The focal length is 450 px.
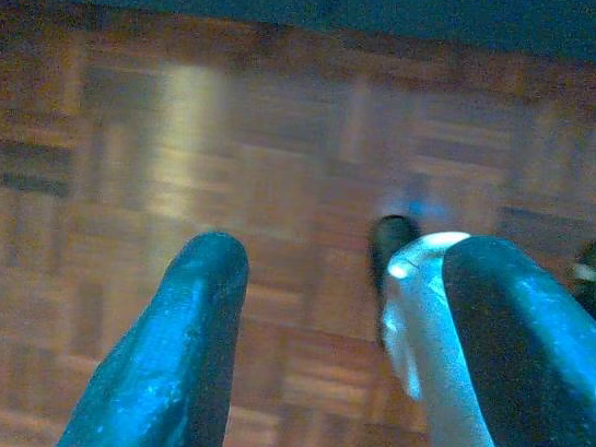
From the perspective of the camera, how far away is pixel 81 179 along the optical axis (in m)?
0.722

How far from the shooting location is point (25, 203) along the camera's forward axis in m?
0.746

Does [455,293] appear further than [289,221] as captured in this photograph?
No

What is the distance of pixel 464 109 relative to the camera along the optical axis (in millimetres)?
613

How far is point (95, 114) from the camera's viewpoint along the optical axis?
0.708 metres

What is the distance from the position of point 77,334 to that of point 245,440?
1.115 ft

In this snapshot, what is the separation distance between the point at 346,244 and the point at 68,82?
511 mm

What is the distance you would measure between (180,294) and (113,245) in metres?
0.712

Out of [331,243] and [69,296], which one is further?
[69,296]

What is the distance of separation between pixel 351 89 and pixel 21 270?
63.0 cm

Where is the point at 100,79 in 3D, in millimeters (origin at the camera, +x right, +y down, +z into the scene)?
(-310, -226, 700)

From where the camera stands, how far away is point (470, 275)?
0.291ft

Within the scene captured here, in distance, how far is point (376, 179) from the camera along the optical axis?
2.108ft

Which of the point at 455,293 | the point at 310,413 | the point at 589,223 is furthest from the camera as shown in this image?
the point at 310,413

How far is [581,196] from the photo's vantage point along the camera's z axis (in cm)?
59.5

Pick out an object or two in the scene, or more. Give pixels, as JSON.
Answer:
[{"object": "parquet floor", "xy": [127, 188]}]

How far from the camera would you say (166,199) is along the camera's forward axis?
69.9 cm

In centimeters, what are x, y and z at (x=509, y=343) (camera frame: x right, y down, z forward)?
(3.5, 2.0, 7.1)
